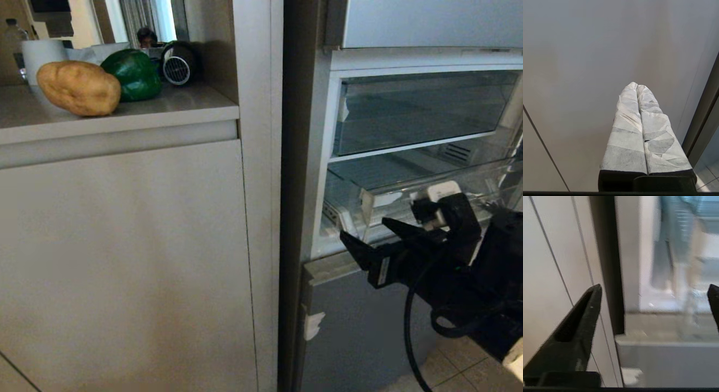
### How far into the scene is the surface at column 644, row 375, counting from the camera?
345 millimetres

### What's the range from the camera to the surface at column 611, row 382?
630 millimetres

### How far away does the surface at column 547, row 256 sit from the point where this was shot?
280 millimetres

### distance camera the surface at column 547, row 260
284 millimetres

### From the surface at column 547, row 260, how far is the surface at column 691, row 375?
328 millimetres

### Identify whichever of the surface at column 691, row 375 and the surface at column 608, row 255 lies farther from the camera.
the surface at column 691, row 375

